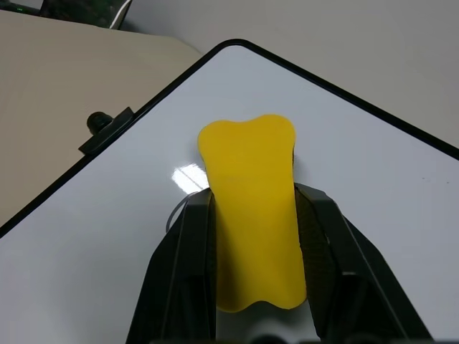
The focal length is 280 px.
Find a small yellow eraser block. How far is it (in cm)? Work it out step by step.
Location: (247, 155)
Edge pixels: (245, 122), (258, 300)
Span in the image = sqrt((258 - 245)**2 + (300 - 122)**2) = 178 px
Actual span ~ 6.2 cm
Distance = focal length * actual span / span in the image = 280 * 6.2 / 178 = 9.8 cm
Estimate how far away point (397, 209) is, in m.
0.106
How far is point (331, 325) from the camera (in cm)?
6.9
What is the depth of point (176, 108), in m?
0.144
